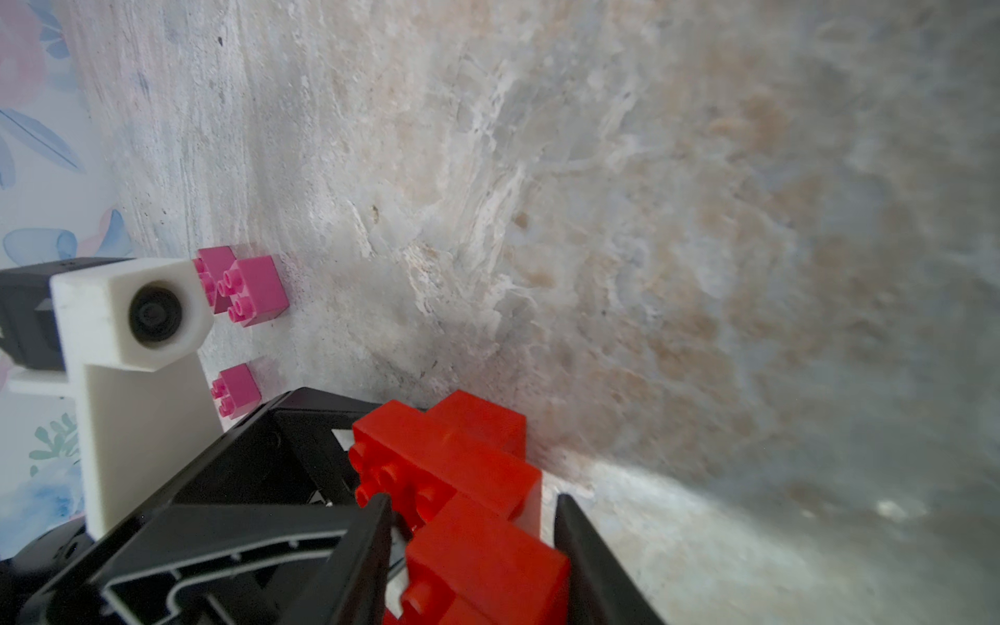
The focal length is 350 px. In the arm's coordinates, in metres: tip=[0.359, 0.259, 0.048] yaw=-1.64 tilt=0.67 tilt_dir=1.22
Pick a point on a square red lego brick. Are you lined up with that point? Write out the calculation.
Square red lego brick: at (487, 574)
Spot straight below the gripper: (541, 446)
Offset right in the picture: about 0.015 m, after correcting for the viewing angle (in raw pixels, the point is left of the landing spot)
Offset up in the picture: about 0.010 m, after correcting for the viewing angle (in raw pixels, the point is below the landing spot)
Picture right, in the arm's axes = (cos(yaw), sin(yaw)) = (cos(-1.64), sin(-1.64)) = (-0.069, -0.998)
Picture up, in the arm's axes = (-sin(yaw), cos(yaw)) = (0.998, -0.069)
Move = offset right * picture right + offset up * picture up = 0.015 * (-0.069, -0.998) + 0.010 * (0.998, -0.069) = (0.009, -0.016) m
Target = tip + move = (0.359, 0.259) + (0.009, -0.016) = (0.368, 0.243) m
Length of the move = sqrt(0.009^2 + (-0.016)^2) = 0.018 m
Lined up (within 0.02 m)? 0.018 < 0.02, so yes
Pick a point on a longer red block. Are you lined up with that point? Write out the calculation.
Longer red block: at (418, 461)
Spot straight below the gripper: (541, 446)
Offset right in the picture: about -0.016 m
Offset up in the picture: about 0.012 m, after correcting for the viewing angle (in raw pixels, the point is below the landing spot)
Picture right, in the arm's axes = (cos(yaw), sin(yaw)) = (cos(-1.64), sin(-1.64)) = (-0.069, -0.998)
Picture up, in the arm's axes = (-sin(yaw), cos(yaw)) = (0.998, -0.069)
Move = offset right * picture right + offset up * picture up = -0.016 * (-0.069, -0.998) + 0.012 * (0.998, -0.069) = (0.013, 0.015) m
Target = tip + move = (0.359, 0.259) + (0.013, 0.015) = (0.372, 0.274) m
Length of the move = sqrt(0.013^2 + 0.015^2) = 0.01985 m
Lined up (within 0.02 m)? 0.01985 < 0.02, so yes
